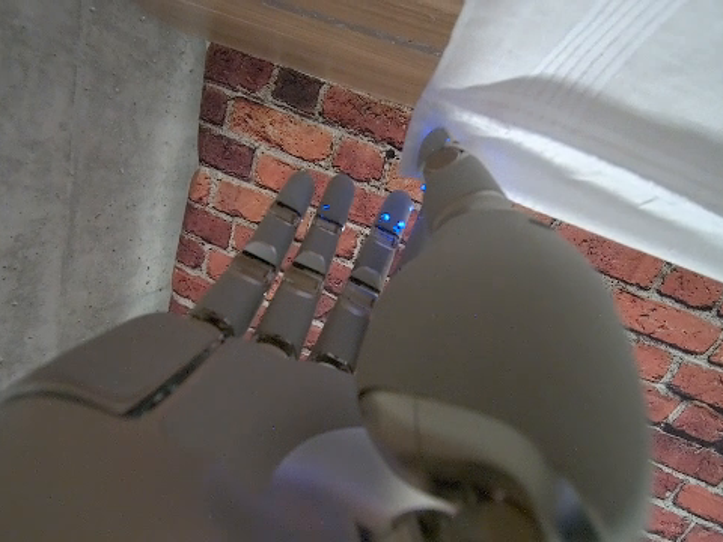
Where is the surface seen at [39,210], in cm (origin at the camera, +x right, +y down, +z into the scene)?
(-47.3, -8.2, 48.4)

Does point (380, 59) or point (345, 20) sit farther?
point (380, 59)

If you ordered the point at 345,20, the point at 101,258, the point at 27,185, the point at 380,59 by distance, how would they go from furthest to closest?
the point at 101,258, the point at 27,185, the point at 380,59, the point at 345,20

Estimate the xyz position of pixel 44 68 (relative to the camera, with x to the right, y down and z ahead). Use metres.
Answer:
(-0.416, -0.245, 0.437)

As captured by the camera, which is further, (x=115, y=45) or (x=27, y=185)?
(x=115, y=45)

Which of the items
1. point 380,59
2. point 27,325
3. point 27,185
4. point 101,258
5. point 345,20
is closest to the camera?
point 345,20

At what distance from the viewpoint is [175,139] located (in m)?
0.68

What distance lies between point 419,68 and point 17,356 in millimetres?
707

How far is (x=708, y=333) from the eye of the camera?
57.2 cm

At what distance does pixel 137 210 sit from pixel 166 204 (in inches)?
2.71

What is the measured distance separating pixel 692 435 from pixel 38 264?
1.14 meters

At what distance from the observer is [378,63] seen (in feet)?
1.36

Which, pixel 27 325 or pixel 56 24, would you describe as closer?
pixel 56 24

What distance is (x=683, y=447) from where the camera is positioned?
2.031 feet

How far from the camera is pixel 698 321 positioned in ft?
1.87

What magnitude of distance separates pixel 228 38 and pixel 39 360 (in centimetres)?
58.7

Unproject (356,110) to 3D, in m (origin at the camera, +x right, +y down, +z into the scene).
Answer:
(-0.010, -0.252, 0.580)

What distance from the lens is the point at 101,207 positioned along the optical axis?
1.906ft

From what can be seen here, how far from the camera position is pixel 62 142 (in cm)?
48.7

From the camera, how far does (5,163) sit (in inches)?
16.73

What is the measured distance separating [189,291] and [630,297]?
2.758 feet

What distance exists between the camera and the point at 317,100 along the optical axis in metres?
0.58

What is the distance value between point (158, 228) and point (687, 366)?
1.05 m
